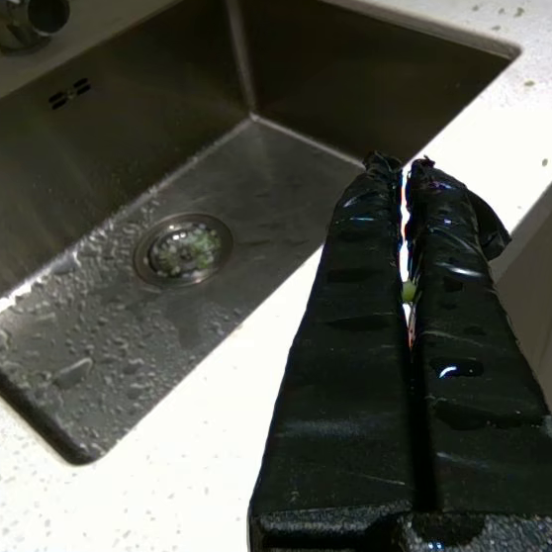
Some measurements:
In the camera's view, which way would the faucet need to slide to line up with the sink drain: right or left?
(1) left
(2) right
2
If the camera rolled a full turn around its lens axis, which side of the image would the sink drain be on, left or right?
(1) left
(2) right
1
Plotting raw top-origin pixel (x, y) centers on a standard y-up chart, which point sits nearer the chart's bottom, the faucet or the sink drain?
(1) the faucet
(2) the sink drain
1
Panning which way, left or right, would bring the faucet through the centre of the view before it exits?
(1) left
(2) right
1
